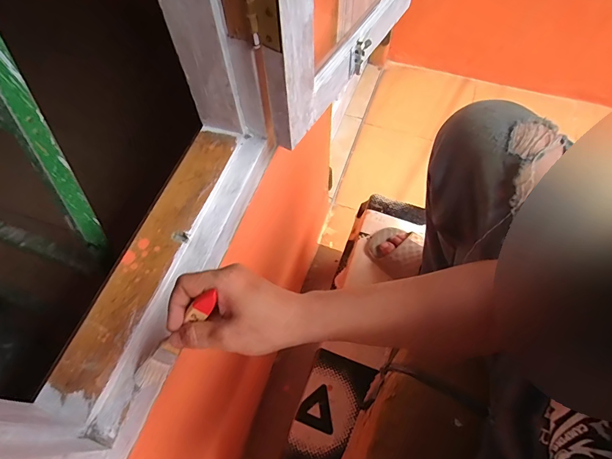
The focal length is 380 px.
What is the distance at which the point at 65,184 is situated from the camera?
553 millimetres

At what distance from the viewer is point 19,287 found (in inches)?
38.41

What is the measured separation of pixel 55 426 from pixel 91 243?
1.180ft

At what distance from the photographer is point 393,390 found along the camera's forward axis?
0.477m

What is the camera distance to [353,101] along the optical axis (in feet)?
4.903

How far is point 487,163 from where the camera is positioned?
384mm

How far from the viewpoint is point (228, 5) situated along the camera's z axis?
1.238ft

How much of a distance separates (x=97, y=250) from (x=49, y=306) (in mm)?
526

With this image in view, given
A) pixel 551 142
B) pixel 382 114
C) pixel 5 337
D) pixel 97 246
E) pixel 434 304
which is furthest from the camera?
pixel 382 114

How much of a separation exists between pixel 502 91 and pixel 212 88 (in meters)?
1.717

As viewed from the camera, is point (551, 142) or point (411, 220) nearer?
point (551, 142)

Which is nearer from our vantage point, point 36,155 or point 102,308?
point 102,308

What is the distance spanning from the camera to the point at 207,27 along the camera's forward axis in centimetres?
39.6

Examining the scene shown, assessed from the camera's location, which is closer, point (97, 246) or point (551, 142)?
point (551, 142)

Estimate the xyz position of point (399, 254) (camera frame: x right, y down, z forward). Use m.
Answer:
(0.186, 0.050, 0.751)

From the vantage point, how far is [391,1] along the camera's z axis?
59.5 centimetres

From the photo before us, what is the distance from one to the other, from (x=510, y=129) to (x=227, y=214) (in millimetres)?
333

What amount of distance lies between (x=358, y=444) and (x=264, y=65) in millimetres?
455

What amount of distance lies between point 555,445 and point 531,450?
7.8 cm

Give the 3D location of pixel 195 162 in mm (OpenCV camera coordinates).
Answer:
(-146, -88, 500)

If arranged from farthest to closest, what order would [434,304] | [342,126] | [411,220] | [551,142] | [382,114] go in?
[382,114], [342,126], [411,220], [551,142], [434,304]

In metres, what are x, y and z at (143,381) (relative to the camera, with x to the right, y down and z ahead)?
(-0.165, 0.154, 0.385)

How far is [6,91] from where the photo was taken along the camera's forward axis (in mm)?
456
